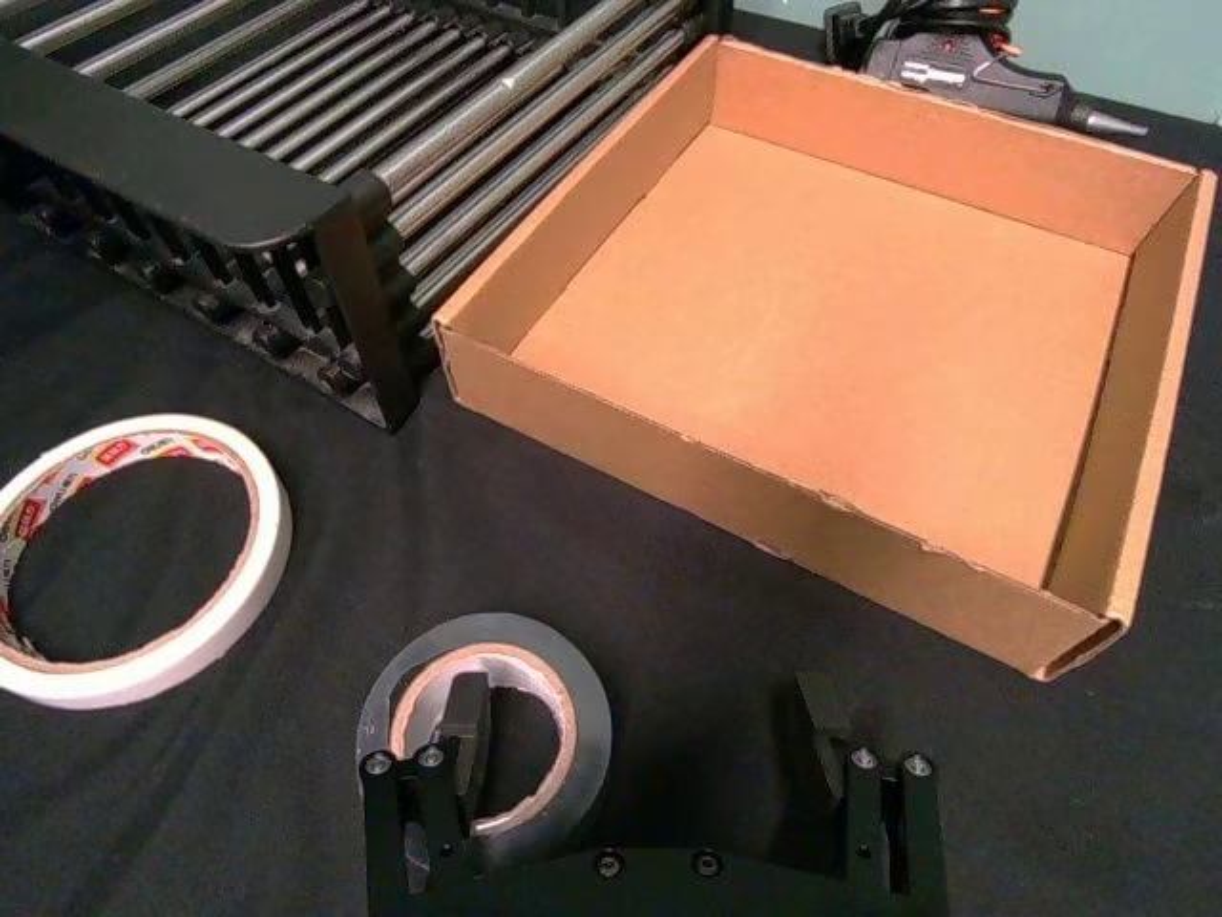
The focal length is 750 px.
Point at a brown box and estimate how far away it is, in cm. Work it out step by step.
Pixel: (764, 505)
Opposite edges: (505, 244), (1170, 440)
Span in pixels = √((1170 - 505)² + (440 - 244)²) = 693 px
Actual span ≈ 20.2 cm
Depth = focal length · actual span / span in pixels = 750 · 20.2 / 693 = 21.9 cm
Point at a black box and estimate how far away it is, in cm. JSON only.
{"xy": [212, 182], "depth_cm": 18.9}
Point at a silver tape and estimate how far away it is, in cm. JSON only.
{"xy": [487, 660], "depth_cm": 19.3}
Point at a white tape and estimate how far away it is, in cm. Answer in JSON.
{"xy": [134, 554], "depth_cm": 22.9}
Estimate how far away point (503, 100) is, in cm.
23.2
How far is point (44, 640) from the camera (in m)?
0.214
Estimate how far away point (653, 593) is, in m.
0.220
